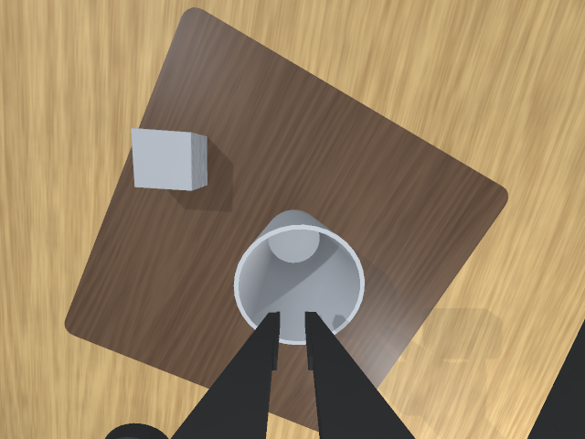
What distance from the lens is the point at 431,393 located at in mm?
342

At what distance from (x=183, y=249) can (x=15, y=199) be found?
0.171 meters

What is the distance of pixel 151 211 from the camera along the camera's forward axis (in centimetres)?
27.8

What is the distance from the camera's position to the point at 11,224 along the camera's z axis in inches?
10.92

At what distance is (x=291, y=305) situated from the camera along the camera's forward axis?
8.79 inches

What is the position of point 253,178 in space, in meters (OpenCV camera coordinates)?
(-0.039, -0.041, 0.274)

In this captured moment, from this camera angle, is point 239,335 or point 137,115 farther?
point 239,335

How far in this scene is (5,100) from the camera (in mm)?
251

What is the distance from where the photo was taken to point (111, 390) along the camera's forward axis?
0.326 metres

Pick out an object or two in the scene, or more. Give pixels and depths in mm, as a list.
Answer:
- cup (299, 276): 264 mm
- cube (169, 159): 221 mm

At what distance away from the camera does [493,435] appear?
360 millimetres

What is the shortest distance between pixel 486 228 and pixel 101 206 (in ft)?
1.336

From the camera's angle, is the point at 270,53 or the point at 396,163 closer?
the point at 270,53

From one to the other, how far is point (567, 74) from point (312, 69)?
9.72 inches

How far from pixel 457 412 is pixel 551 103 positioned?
0.375 m

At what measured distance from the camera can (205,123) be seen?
0.854ft

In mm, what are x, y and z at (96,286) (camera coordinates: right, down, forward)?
(-215, 74, 295)

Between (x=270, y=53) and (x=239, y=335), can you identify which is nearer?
(x=270, y=53)
